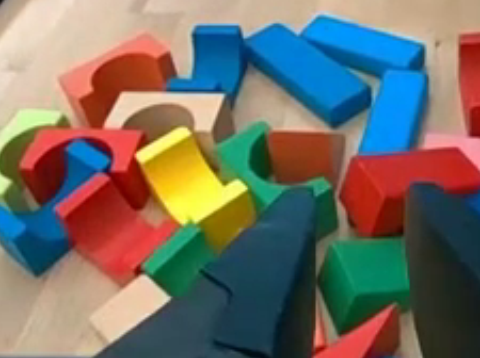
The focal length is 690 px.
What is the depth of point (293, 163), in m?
0.334
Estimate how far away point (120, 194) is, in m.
0.339
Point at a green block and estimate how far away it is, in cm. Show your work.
Position in the image: (178, 258)
Edges: (158, 282), (203, 237)
Apparent span = sqrt((203 - 158)^2 + (282 - 237)^2) = 64 px
Actual span: about 2.7 cm
Depth = focal length * actual span / apparent span = 690 * 2.7 / 64 = 29.1 cm
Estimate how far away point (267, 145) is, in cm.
34.4
